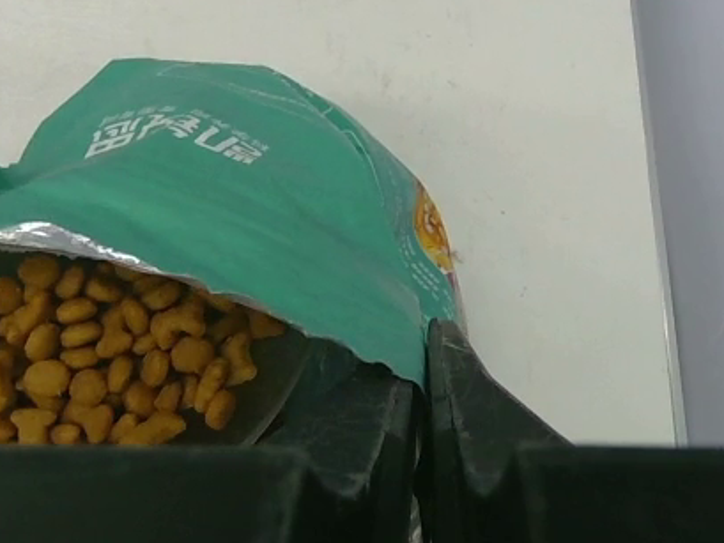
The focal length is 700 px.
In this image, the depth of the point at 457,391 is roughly 3.9 inches.
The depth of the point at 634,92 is 23.0 inches.
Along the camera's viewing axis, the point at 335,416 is 3.6 inches out.
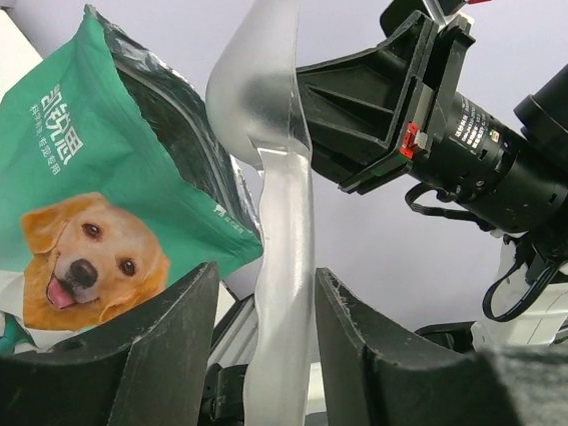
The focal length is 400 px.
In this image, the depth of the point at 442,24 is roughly 10.3 inches.
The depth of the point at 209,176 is 11.6 inches.
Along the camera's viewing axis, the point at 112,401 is 2.4 inches out.
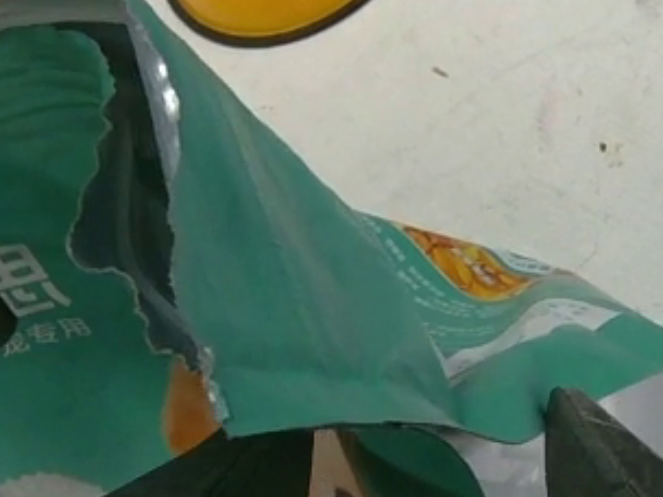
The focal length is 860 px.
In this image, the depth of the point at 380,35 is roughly 22.3 inches.
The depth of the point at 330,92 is 22.4 inches.
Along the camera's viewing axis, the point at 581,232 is 18.1 inches out.
